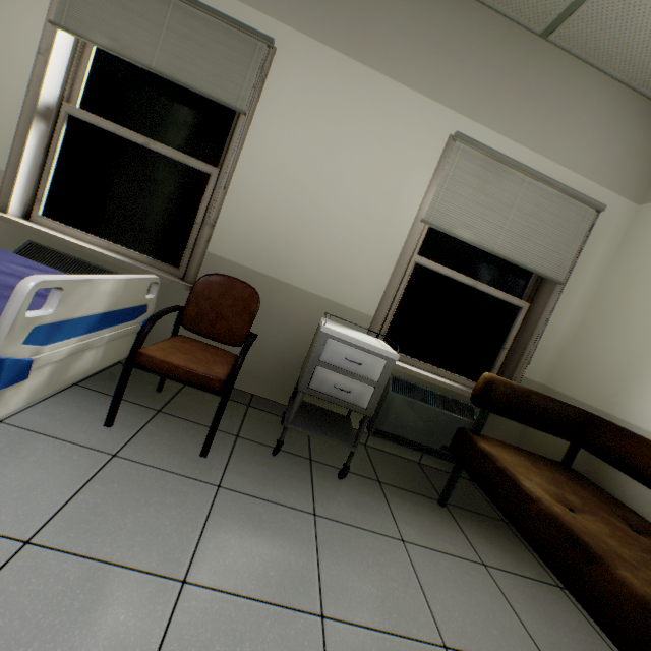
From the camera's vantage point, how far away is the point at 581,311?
2.69m

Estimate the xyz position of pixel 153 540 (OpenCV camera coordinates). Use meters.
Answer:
(-0.63, 0.78, 1.19)

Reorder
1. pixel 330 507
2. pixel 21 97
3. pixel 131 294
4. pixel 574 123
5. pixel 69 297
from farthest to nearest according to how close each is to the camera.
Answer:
pixel 574 123 > pixel 21 97 > pixel 330 507 > pixel 131 294 > pixel 69 297

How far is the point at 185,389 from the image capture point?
2418 millimetres

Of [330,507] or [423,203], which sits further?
[423,203]

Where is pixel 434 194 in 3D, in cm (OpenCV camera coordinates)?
(81, -96, 240)

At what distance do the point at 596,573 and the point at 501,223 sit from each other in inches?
84.8

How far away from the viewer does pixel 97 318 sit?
137 cm

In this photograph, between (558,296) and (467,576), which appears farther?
(558,296)

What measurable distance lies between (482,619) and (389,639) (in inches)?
21.3

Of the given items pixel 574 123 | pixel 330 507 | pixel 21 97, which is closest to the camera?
pixel 330 507

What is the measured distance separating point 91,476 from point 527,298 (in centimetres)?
319

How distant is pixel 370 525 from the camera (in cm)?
174

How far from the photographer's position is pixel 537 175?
2.41 meters

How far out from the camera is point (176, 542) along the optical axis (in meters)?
1.21

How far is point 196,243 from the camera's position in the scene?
2328 millimetres

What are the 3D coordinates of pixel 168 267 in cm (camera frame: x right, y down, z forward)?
(-119, -44, 246)

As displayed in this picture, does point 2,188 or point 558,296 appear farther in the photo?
point 558,296

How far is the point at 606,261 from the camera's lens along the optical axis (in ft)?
8.68

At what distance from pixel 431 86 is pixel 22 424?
3148 mm

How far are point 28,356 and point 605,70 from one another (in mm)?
3814

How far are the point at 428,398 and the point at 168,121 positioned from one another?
2.87 metres

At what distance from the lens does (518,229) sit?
2498mm
